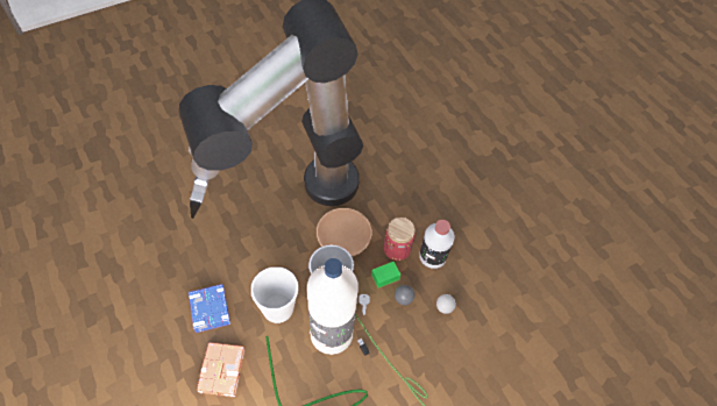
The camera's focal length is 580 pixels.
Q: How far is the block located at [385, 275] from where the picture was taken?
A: 4.1 feet
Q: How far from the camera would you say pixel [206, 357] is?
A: 3.7 feet
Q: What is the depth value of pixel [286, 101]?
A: 5.0 feet
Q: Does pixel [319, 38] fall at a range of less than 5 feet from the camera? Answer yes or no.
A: yes
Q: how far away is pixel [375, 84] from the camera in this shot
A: 5.2 feet
